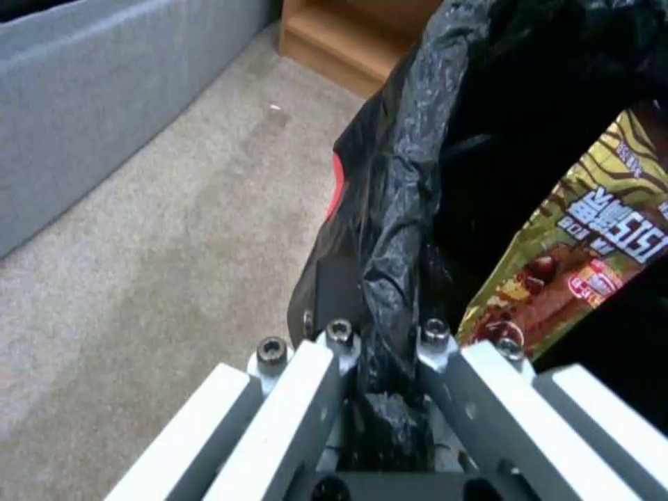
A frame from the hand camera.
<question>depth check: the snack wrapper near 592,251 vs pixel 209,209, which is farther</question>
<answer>It's pixel 209,209.</answer>
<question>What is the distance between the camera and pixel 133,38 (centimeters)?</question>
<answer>Roughly 49.1 centimeters.</answer>
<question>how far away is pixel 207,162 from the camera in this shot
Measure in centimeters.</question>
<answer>It's roughly 61.8 centimeters from the lens.</answer>
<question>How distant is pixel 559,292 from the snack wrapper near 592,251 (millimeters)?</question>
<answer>It's about 22 millimeters.</answer>
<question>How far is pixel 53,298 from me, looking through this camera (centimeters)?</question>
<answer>Maybe 40.7 centimeters.</answer>
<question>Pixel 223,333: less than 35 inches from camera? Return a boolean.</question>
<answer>True</answer>
